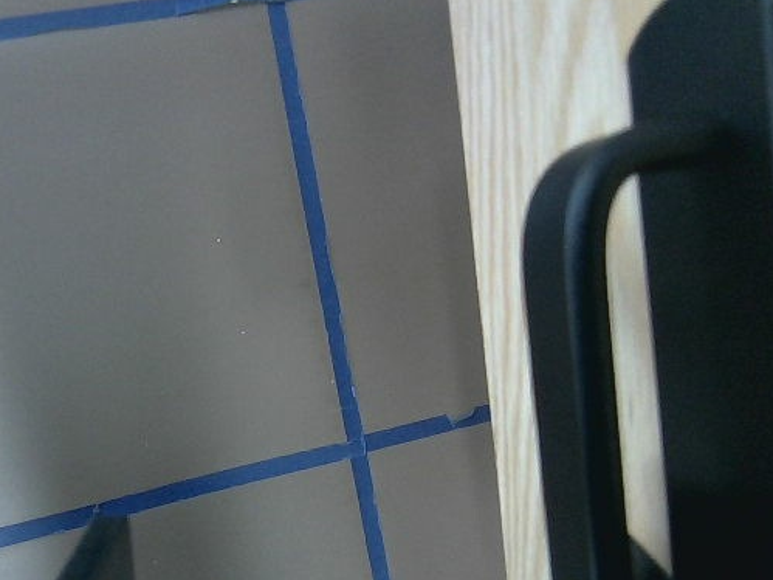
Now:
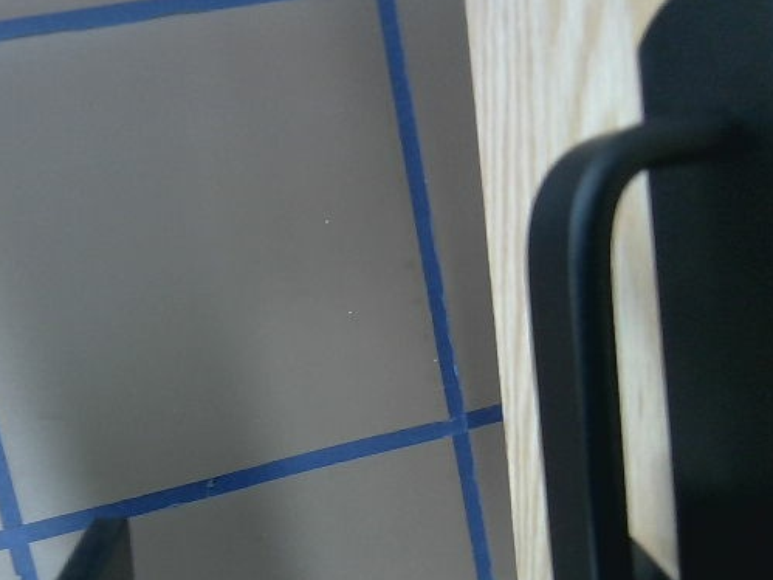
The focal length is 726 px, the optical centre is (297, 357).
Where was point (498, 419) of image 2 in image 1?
[397, 442]
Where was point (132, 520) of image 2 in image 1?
[15, 547]
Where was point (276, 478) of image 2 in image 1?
[167, 503]
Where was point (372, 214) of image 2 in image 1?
[265, 234]
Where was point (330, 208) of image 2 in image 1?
[222, 228]
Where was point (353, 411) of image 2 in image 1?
[248, 434]
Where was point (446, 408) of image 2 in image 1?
[344, 430]
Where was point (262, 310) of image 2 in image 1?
[151, 331]
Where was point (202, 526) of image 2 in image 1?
hidden
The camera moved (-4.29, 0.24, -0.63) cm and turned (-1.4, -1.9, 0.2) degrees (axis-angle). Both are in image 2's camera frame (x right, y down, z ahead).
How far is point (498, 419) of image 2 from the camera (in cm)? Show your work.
Same point in image 1: (397, 442)
Lens distortion: small
With the camera's turn undone = (397, 442) rotated by (1.4, 1.9, -0.2) degrees = (422, 424)
Parallax in x = 422 − 498 = -76 px
Pixels from centre = 422 − 297 = 125 px
Depth = (focal length × move right − pixels from centre × move ahead) / parallax = (726 × (-4.29) − 125 × (-0.63)) / (-76) = (-3114.54 − (-78.75)) / (-76) = -3035.79 / (-76) = 39.9 cm
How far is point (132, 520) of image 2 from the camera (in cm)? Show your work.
Same point in image 1: (15, 547)
Lens distortion: small
With the camera's turn undone = (15, 547) rotated by (1.4, 1.9, -0.2) degrees = (45, 527)
Parallax in x = 45 − 132 = -87 px
Pixels from centre = 45 − 297 = -252 px
Depth = (focal length × move right − pixels from centre × move ahead) / parallax = (726 × (-4.29) − (-252) × (-0.63)) / (-87) = (-3114.54 − 158.76) / (-87) = -3273.3 / (-87) = 37.6 cm
